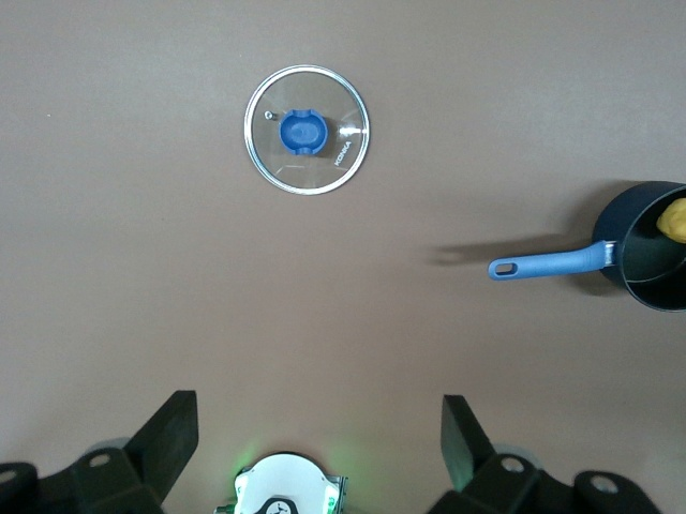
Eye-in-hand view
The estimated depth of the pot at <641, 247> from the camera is 604 millimeters.
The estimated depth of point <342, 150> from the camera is 581 millimeters.
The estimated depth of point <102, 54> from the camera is 554 millimeters.
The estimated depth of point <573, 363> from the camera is 670 millimeters.
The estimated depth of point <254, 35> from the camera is 543 millimeters.
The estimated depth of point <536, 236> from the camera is 611 millimeters.
